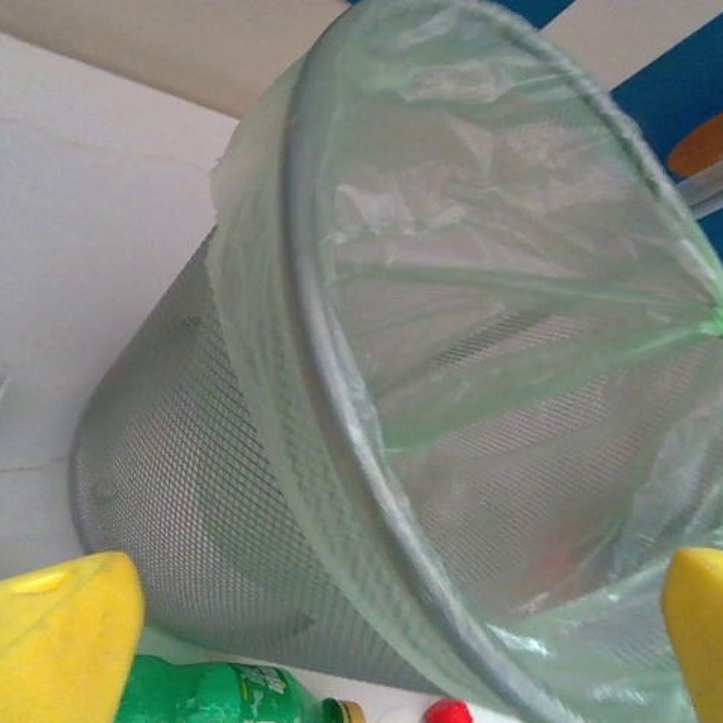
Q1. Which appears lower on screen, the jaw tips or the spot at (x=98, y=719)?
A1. In the photo, the spot at (x=98, y=719) appears lower than the jaw tips.

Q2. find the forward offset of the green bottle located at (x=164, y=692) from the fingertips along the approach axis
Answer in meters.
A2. 0.12 m.

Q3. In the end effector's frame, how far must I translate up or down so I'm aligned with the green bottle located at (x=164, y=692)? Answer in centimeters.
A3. The gripper should go 20 cm down.

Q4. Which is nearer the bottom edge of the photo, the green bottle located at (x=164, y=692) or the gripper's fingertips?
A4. The green bottle located at (x=164, y=692) is closer to the bottom edge than the gripper's fingertips.

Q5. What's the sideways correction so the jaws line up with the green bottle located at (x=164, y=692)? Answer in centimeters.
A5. Maybe 11 cm left.

